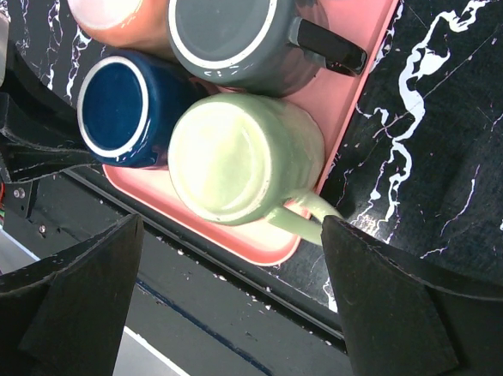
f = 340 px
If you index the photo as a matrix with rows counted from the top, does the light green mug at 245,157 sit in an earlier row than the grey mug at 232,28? no
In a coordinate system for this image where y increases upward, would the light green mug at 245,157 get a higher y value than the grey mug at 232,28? no
